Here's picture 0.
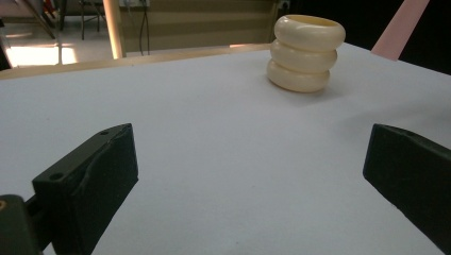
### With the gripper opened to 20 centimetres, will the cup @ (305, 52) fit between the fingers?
yes

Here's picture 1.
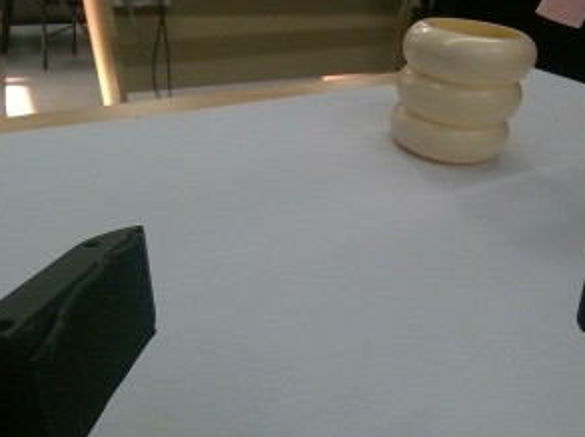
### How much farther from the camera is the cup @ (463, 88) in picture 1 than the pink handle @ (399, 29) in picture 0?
6.3 centimetres

